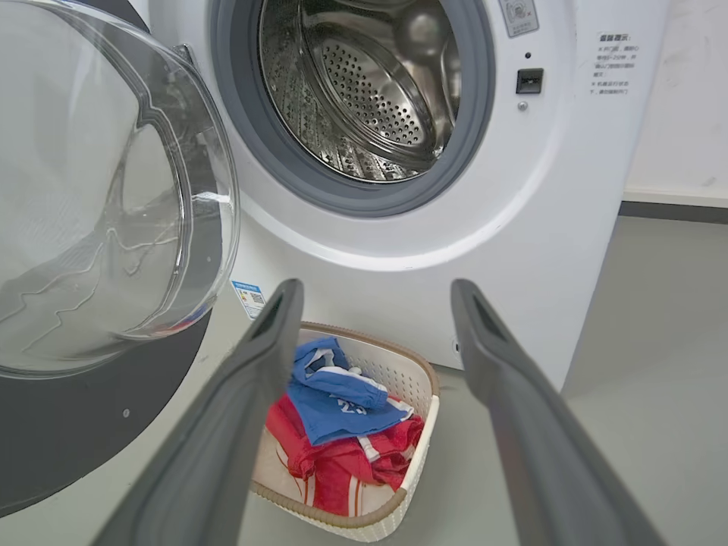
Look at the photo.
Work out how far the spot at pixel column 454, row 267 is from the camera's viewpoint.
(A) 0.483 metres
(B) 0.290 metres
A
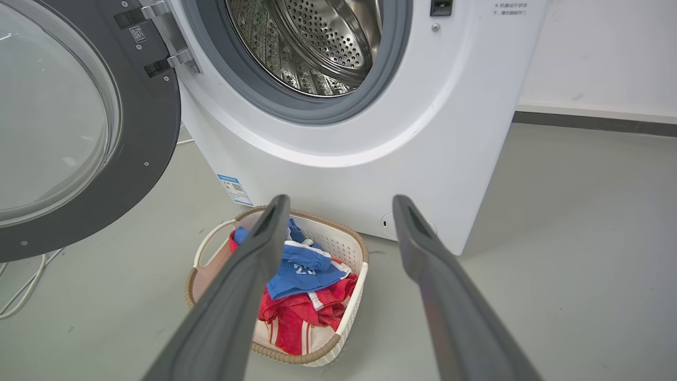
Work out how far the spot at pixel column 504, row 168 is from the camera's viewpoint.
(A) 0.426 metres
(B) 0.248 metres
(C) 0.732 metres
C
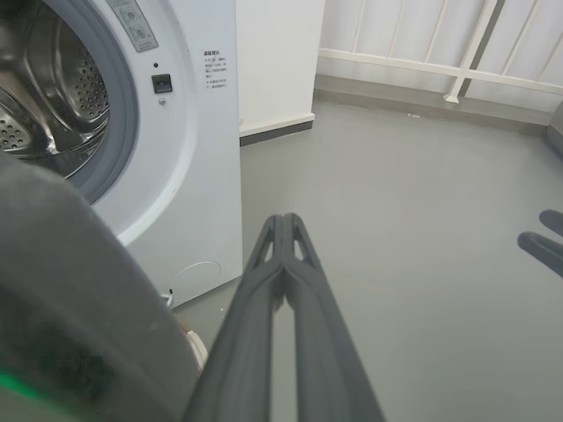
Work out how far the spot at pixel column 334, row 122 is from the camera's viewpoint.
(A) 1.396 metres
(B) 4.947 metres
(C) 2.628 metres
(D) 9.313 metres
A
